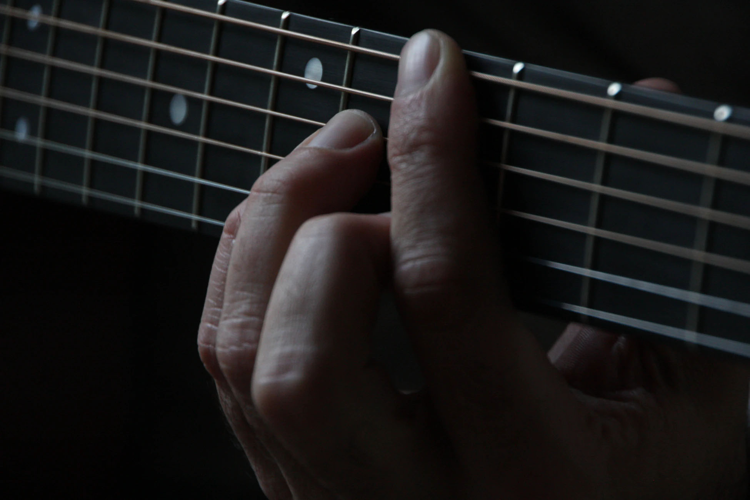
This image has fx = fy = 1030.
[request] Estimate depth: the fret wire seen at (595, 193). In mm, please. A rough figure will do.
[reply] 195 mm
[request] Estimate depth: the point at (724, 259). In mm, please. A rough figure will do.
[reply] 187 mm
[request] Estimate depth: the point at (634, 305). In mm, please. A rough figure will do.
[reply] 194 mm
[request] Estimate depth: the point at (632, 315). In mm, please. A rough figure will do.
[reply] 194 mm
